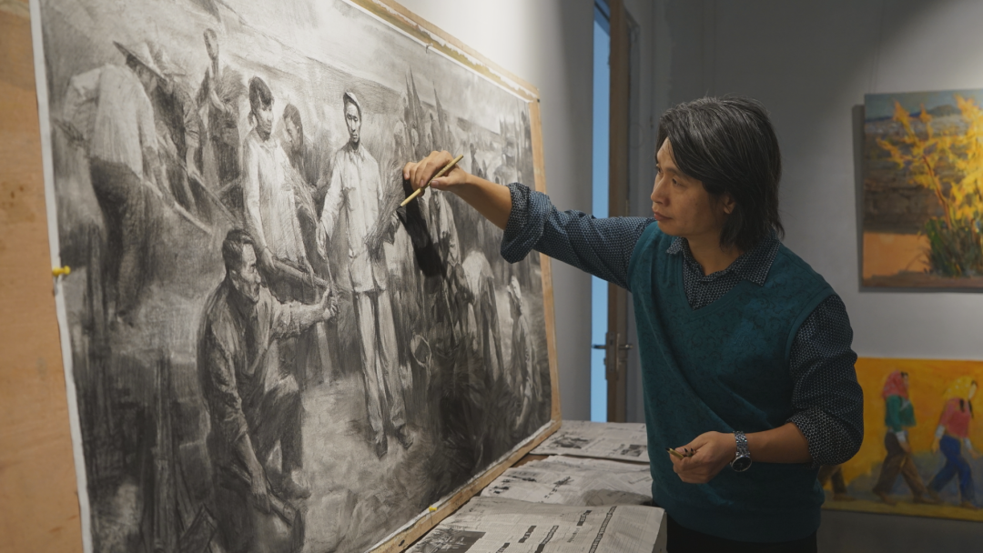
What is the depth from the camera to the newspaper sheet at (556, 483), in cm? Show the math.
Edge pixels: (483, 489), (652, 503)
Real size across the line of sight ≈ 37.0 cm
Apparent size = √((652 − 483)² + (503 − 489)²) = 170 px
Focal length ≈ 750 px
Distance from the camera = focal length × real size / apparent size = 750 × 37.0 / 170 = 163.2 cm
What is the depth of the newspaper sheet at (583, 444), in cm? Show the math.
Edge pixels: (531, 451), (649, 460)
Real size across the line of sight ≈ 31.6 cm
Apparent size = √((649 − 531)² + (460 − 451)²) = 118 px
Distance from the camera = focal length × real size / apparent size = 750 × 31.6 / 118 = 200.8 cm
